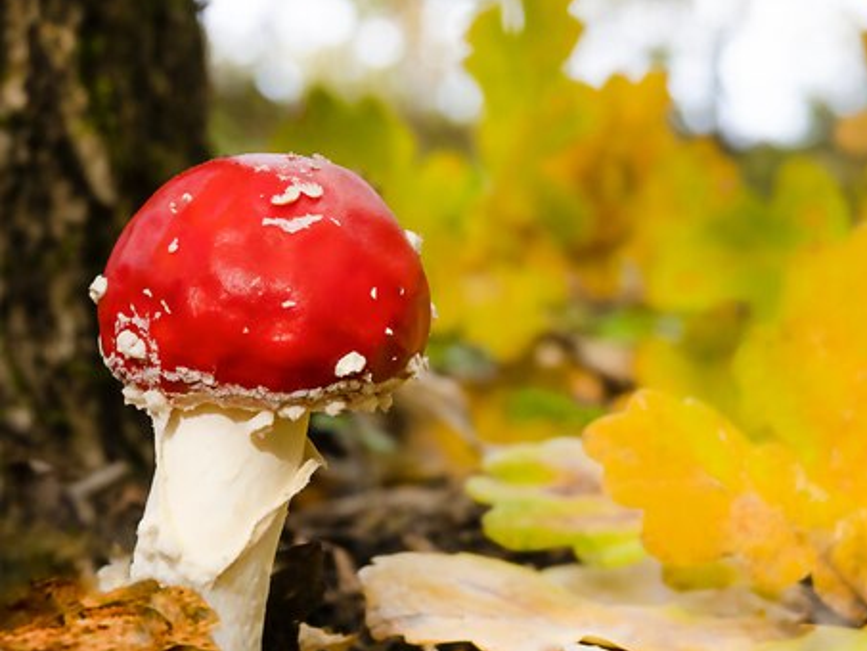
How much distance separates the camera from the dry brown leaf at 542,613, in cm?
roughly 36.6 cm
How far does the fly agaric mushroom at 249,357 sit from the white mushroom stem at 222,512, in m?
roughly 0.039 m
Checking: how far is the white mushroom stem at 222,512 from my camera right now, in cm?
roughly 35.2 cm
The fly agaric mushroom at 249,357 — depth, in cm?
roughly 33.2 cm
